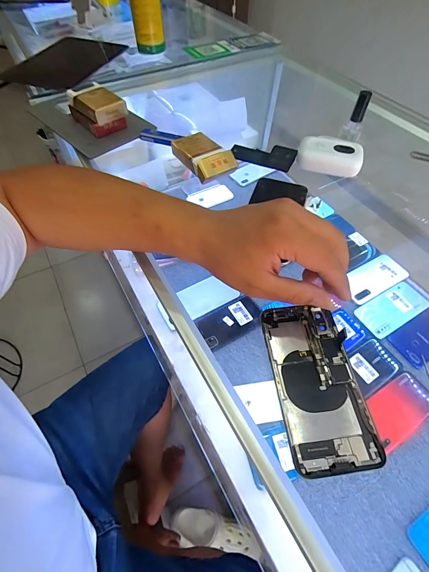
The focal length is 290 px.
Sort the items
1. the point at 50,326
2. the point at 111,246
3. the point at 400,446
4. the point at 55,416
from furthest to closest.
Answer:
the point at 50,326 > the point at 55,416 > the point at 400,446 > the point at 111,246

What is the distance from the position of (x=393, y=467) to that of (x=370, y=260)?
1.362 feet

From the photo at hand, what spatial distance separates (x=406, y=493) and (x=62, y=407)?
24.04 inches

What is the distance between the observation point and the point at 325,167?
411mm

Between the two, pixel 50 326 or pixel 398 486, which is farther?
pixel 50 326

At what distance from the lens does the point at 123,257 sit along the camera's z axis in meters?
0.673

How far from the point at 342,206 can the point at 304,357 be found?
2.018 feet

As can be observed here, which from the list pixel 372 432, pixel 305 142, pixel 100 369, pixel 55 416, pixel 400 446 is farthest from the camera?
pixel 100 369

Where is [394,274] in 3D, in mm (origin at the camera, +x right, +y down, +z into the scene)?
(397, -24, 644)

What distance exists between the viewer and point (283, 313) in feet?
0.957

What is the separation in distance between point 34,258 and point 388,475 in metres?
1.529

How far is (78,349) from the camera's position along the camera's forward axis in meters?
1.226

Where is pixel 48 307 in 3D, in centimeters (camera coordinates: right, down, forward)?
(-74.7, 9.9, 131.8)

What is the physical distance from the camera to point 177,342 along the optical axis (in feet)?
1.864

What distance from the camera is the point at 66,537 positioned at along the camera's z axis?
34.5cm

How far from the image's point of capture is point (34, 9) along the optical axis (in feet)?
3.431

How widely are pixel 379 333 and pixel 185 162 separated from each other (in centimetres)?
47.6

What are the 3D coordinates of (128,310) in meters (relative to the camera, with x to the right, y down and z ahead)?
(-0.374, 0.106, 1.270)

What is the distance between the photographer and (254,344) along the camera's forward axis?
56.3cm

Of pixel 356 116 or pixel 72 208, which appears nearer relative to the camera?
pixel 72 208

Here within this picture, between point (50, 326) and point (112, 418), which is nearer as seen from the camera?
point (112, 418)

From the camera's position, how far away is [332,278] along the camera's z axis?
23.8 cm

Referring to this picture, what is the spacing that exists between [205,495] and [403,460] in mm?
723
